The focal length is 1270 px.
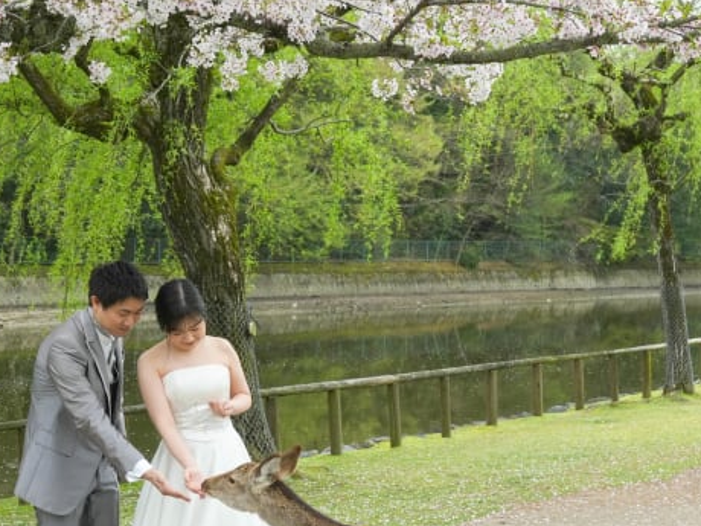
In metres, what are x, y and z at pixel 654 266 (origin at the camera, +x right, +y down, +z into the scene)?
(13.67, 0.15, 57.91)

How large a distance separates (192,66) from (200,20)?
1666 mm

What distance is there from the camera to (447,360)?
29.7 m

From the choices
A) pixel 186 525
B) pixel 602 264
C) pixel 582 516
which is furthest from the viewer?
pixel 602 264

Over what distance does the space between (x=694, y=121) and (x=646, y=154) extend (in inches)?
81.7

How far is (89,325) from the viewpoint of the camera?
209 inches

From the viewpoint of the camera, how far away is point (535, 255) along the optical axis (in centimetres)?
5432

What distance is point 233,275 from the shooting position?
36.0 feet

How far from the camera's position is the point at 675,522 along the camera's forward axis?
935 centimetres

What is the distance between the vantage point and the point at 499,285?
5177 cm

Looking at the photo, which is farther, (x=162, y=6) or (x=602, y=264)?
(x=602, y=264)

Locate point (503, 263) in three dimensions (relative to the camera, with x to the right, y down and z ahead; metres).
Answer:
(6.31, 0.01, 52.87)

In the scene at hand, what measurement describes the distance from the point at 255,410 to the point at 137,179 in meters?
2.28

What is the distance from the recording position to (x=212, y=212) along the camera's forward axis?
35.5 feet

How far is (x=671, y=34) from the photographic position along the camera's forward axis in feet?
23.5

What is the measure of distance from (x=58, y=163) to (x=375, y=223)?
372 cm

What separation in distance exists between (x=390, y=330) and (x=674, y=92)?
2019 centimetres

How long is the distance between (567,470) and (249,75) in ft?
15.5

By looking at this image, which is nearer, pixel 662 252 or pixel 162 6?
pixel 162 6

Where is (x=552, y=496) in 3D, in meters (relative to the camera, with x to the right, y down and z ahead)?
(1.67, 1.94, 10.58)

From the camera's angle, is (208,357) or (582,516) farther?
(582,516)

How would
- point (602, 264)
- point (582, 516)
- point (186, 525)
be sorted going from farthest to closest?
1. point (602, 264)
2. point (582, 516)
3. point (186, 525)

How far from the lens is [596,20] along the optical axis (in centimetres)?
719
